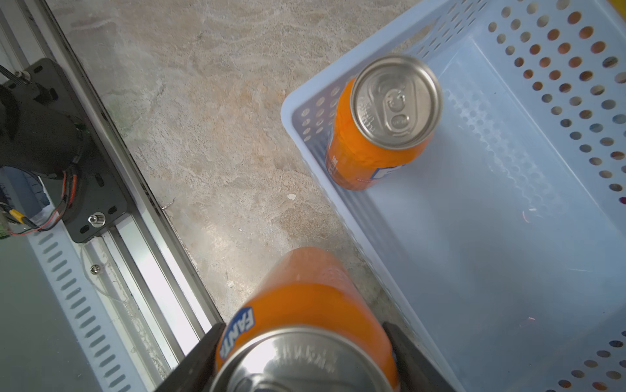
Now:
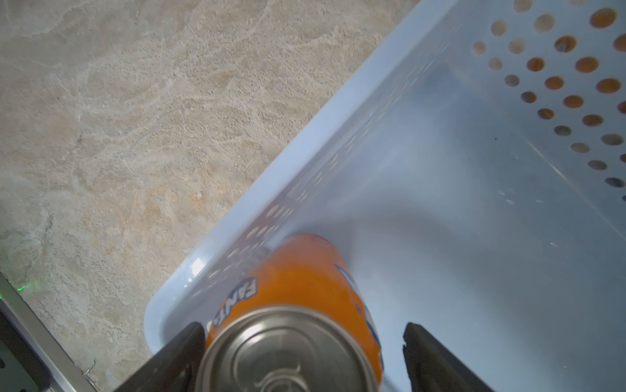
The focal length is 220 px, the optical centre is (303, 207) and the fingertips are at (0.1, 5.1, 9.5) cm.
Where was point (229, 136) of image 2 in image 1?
[313, 56]
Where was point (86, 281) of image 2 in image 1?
[181, 138]
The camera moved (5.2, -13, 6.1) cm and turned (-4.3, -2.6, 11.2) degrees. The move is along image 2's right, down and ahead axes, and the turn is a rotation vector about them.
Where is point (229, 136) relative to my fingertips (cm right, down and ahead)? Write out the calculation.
In image 1: (313, 56)
Lens distortion: small, but non-square pixels can throw off triangulation
Depth ≈ 18.8 cm
Right of the camera ≈ -6.4 cm
Down from the camera ≈ -5.6 cm
From the fingertips = (right, down, depth) − fingertips = (-6.4, -5.6, 18.8) − (0.1, 5.1, 9.5) = (-6.5, -10.7, 9.3) cm
Between the fingers? no
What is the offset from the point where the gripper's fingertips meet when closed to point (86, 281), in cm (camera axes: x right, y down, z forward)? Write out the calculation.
In image 1: (181, 138)
Lens distortion: small, but non-square pixels can throw off triangulation
Depth ≈ 20.1 cm
Right of the camera ≈ -19.9 cm
Down from the camera ≈ 6.3 cm
From the fingertips = (right, down, depth) − fingertips = (-19.9, 6.3, 20.1) − (0.1, 5.1, 9.5) = (-20.0, 1.2, 10.6) cm
Between the fingers? no
